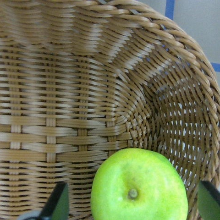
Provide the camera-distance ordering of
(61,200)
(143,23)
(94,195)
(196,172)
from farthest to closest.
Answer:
(196,172) > (94,195) > (143,23) > (61,200)

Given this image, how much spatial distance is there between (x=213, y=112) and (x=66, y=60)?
145mm

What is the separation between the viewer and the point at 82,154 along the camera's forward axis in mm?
221

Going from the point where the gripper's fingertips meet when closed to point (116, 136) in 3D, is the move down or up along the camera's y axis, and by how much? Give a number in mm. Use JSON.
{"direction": "up", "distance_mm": 29}

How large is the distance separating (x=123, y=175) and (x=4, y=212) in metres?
0.129

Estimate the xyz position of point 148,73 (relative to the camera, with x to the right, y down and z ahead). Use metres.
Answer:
(0.039, -0.037, 0.214)

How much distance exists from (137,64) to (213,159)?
0.114 meters

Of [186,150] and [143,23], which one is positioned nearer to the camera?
[143,23]

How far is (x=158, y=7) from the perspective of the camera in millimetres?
235

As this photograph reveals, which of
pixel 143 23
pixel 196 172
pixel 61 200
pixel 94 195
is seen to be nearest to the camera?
pixel 61 200

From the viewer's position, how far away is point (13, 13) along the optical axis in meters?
0.160

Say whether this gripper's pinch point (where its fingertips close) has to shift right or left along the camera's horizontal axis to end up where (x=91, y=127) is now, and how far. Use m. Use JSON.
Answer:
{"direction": "left", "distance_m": 0.035}

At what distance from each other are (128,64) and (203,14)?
12.0 centimetres

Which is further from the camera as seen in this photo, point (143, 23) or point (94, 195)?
point (94, 195)

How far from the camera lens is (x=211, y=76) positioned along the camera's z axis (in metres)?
0.179

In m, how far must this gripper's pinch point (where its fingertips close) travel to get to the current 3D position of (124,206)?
0.026

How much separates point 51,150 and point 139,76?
117mm

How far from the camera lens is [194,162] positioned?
20.9cm

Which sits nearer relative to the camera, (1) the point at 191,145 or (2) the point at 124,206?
(2) the point at 124,206

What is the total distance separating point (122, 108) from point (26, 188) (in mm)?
125

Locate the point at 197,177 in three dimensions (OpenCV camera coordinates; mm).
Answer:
(85, 66, 206)

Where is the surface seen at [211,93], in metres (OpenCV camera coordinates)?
(0.087, -0.014, 0.181)

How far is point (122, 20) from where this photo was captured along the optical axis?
0.538ft

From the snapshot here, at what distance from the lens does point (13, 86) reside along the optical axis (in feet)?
0.650

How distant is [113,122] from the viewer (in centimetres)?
22.5

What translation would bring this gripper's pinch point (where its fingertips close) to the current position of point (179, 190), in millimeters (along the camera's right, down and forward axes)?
(44, 11, 23)

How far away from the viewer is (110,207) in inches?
6.91
